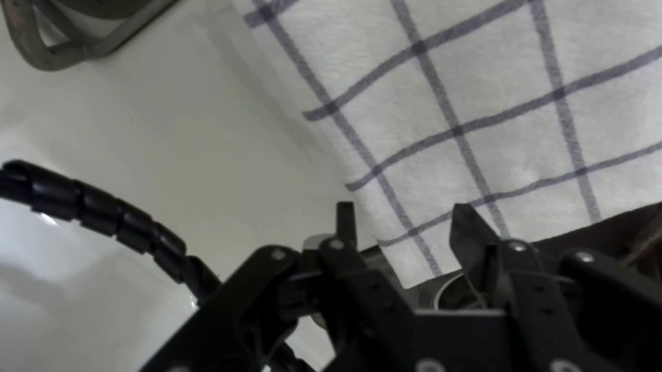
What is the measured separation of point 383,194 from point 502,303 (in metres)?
0.076

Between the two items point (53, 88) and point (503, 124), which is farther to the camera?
point (53, 88)

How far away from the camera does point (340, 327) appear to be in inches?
4.12

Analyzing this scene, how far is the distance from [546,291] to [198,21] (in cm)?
16.6

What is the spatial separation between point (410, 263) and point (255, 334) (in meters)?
0.113

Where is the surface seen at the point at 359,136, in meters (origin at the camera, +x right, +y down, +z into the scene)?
(0.010, -0.021, 0.153)

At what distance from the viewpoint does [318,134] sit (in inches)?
6.01

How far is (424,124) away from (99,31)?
150mm

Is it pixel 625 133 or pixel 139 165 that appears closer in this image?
pixel 625 133

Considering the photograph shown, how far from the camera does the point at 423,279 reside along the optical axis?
0.198 metres

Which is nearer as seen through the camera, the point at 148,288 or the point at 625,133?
the point at 625,133

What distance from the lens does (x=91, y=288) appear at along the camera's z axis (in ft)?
0.887

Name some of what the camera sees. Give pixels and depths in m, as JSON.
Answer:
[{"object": "towel", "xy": [491, 113], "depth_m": 0.149}]

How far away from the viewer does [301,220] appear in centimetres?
22.8

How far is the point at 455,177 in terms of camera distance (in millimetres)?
168

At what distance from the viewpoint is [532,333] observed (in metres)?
0.077

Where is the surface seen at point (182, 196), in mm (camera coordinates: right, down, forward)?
(-88, 5, 220)

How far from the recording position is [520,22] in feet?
0.427
